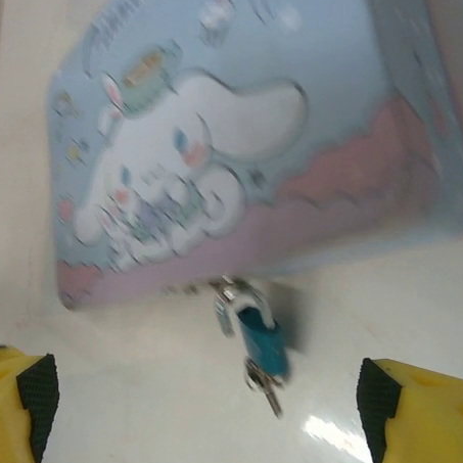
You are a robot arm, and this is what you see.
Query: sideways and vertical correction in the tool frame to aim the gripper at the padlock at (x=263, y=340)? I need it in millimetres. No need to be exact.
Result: Right: 24 millimetres; down: 46 millimetres.
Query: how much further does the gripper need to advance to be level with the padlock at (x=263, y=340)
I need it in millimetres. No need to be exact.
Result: ~63 millimetres.
